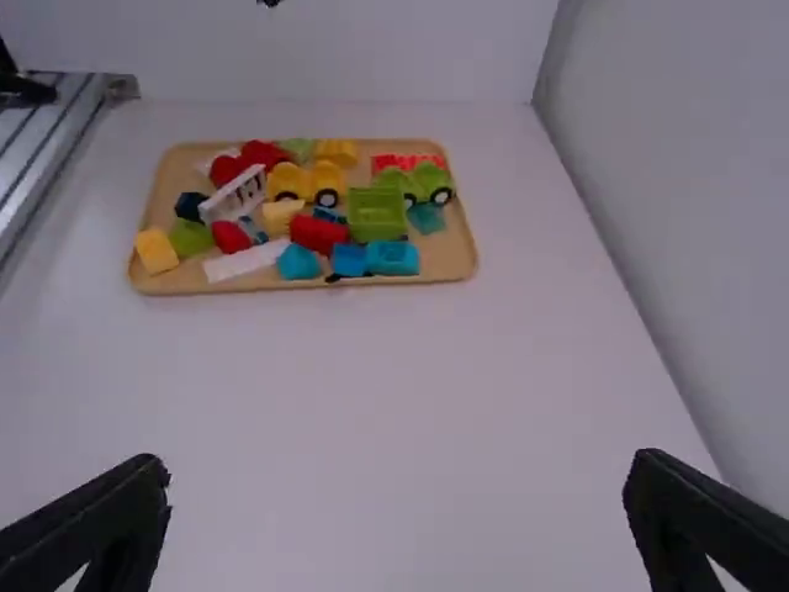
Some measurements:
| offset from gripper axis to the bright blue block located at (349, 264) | 51 mm left, 113 mm down |
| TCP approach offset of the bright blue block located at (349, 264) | 401 mm |
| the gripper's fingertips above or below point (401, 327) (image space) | below |
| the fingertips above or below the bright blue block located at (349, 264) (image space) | below |
